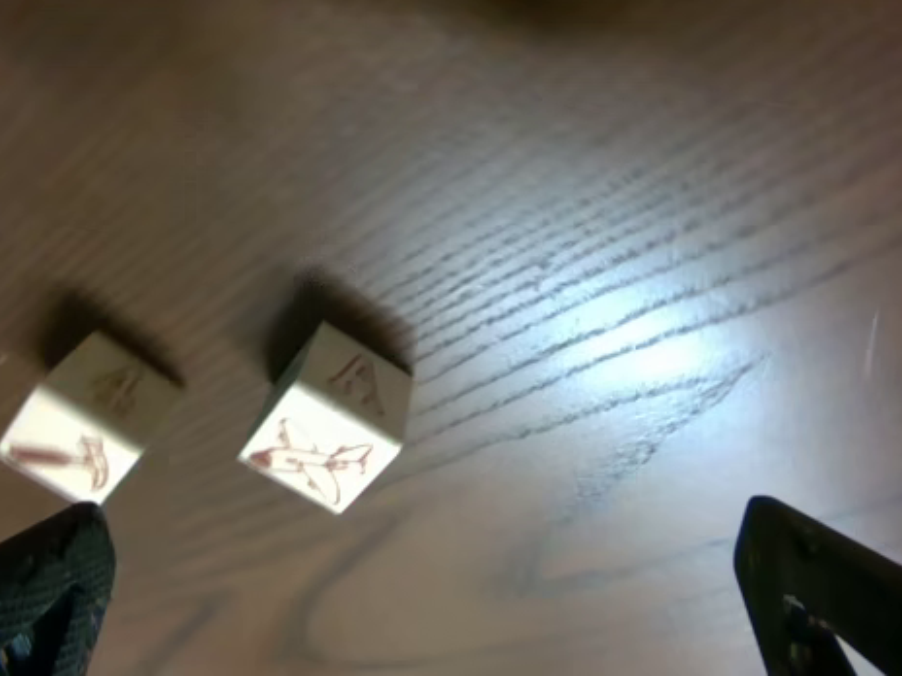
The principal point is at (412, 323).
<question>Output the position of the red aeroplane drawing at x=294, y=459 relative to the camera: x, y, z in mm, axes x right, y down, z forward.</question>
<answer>(-28, 33, 152)</answer>
